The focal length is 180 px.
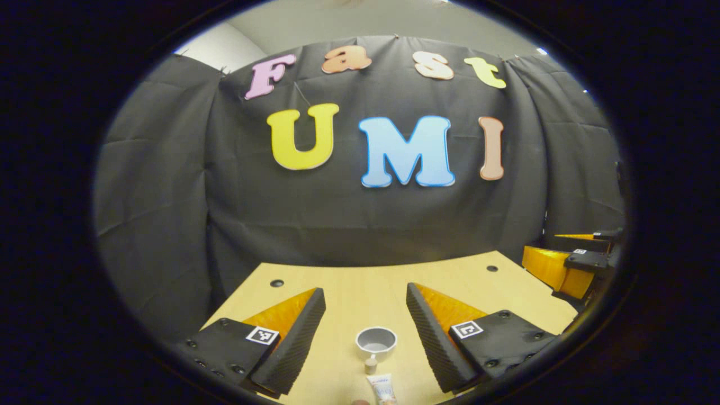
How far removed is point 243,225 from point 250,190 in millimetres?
213

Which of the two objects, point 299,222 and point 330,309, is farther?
point 299,222

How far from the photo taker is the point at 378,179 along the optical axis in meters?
0.743

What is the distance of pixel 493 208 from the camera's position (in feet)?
2.492

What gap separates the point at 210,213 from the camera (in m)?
0.767

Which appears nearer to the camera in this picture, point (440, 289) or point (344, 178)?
point (440, 289)

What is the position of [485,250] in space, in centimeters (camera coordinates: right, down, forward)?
(71.8, 29.6, 80.3)

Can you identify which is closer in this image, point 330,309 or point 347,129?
point 330,309

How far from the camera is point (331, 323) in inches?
15.44

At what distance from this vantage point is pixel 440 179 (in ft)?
2.391

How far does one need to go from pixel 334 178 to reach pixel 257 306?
2.141 feet

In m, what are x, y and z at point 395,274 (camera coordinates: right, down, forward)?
(0.145, 0.327, 0.674)

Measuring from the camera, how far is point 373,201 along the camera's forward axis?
76.2cm

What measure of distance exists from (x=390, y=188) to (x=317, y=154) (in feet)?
1.192

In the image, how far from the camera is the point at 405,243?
78.3cm

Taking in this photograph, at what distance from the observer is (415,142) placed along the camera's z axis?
70.4 cm

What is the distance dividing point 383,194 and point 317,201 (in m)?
0.290

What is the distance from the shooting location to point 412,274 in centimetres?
66.3

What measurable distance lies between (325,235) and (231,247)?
0.588 meters

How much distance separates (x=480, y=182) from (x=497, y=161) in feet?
0.582

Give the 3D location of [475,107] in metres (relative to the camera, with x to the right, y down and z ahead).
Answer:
(0.604, -0.579, 0.655)
